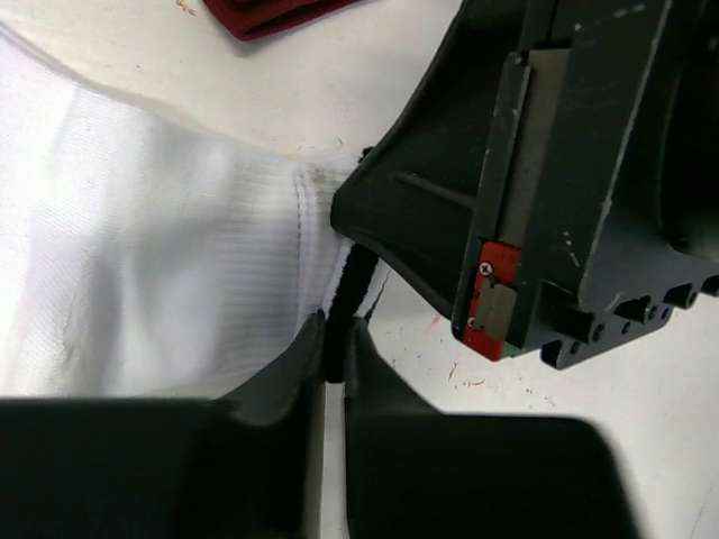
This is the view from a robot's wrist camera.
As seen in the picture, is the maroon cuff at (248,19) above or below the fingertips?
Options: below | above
above
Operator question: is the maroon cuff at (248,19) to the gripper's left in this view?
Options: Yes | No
Yes
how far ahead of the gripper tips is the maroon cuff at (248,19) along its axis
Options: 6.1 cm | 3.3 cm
6.1 cm
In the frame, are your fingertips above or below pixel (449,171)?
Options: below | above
below
